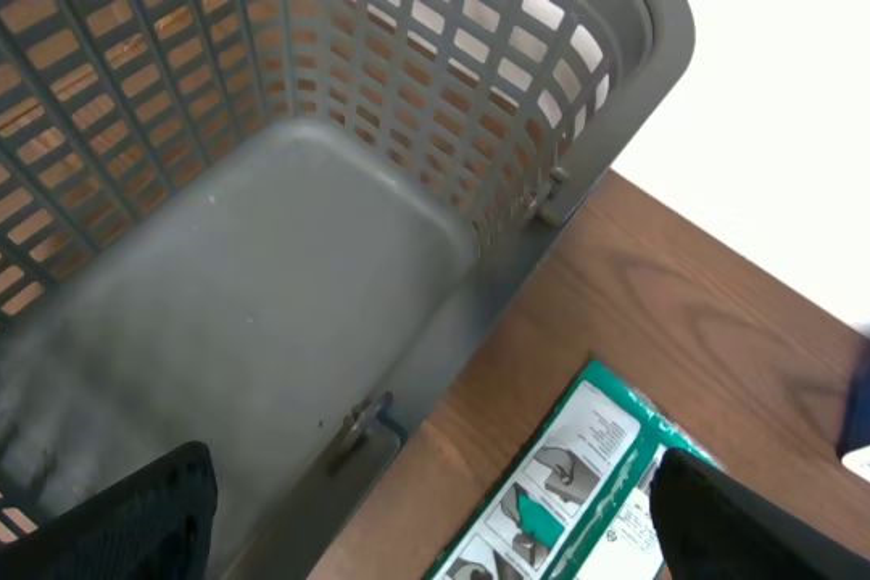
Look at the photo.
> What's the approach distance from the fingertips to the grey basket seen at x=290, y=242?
14.2 inches
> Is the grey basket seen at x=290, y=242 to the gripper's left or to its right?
left
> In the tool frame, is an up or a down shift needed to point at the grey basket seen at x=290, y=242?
down
